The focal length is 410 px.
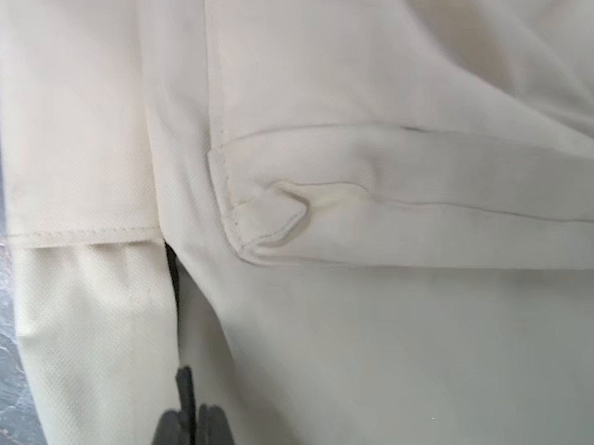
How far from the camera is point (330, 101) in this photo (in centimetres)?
12.5

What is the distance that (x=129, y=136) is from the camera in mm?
117

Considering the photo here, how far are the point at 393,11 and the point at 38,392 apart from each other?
0.519 feet

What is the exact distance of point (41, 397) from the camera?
0.386 ft

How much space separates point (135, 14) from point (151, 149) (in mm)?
40

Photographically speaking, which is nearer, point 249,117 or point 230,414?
point 249,117

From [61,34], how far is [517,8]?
0.515ft

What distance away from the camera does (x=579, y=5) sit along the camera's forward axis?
17.1cm

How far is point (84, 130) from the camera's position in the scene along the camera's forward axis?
0.114 m

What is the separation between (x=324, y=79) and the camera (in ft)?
0.412

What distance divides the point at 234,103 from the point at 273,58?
0.017m

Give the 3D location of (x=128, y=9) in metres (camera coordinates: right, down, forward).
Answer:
(-0.052, -0.063, 0.117)

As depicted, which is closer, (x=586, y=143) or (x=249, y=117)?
(x=249, y=117)

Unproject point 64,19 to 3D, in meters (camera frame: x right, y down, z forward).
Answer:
(-0.072, -0.060, 0.112)

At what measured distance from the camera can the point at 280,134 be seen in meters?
0.120

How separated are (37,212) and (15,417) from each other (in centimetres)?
12.9

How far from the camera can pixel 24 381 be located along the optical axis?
0.178 meters

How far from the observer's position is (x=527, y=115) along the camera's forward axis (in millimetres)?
150

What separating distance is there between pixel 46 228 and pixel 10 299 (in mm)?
92

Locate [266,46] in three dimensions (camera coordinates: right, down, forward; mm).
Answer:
(-10, -49, 121)
